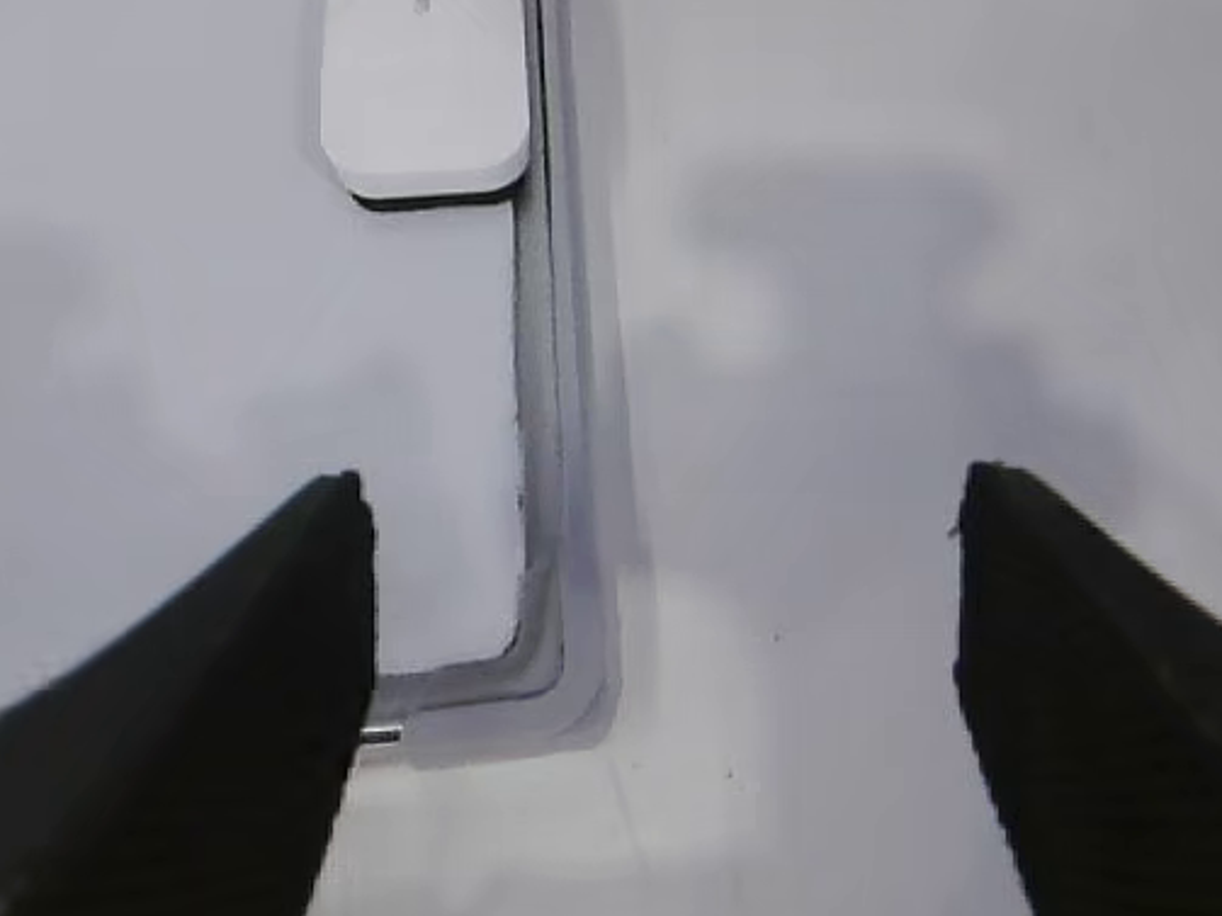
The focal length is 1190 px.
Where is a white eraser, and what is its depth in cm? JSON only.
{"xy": [423, 91], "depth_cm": 36.7}
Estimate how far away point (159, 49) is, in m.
0.413
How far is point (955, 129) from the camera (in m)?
0.409
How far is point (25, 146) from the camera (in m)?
0.387
